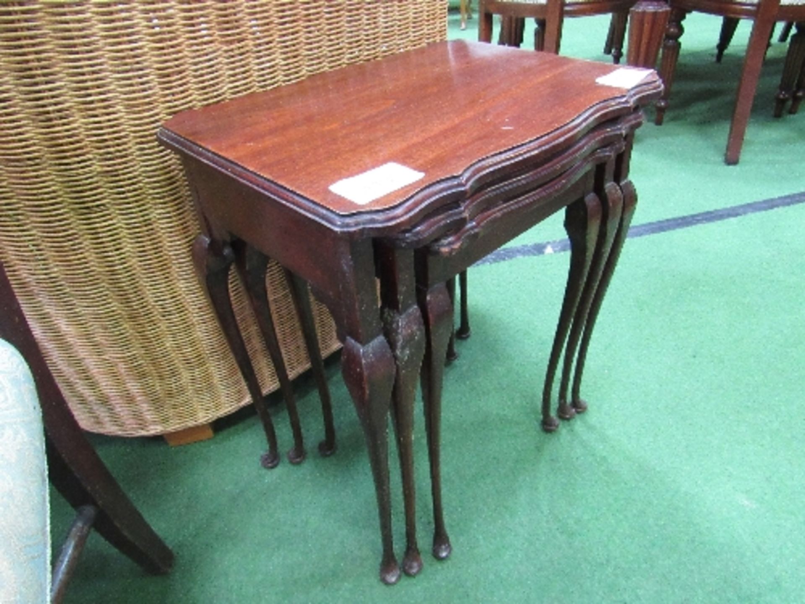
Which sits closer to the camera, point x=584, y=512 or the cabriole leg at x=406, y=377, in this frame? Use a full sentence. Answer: Between the cabriole leg at x=406, y=377 and point x=584, y=512, the nearer to the camera turns out to be the cabriole leg at x=406, y=377.
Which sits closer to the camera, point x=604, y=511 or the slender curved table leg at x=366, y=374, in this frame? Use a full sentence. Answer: Between the slender curved table leg at x=366, y=374 and point x=604, y=511, the nearer to the camera turns out to be the slender curved table leg at x=366, y=374.
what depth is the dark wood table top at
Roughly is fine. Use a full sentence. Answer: The depth of the dark wood table top is 42 inches.
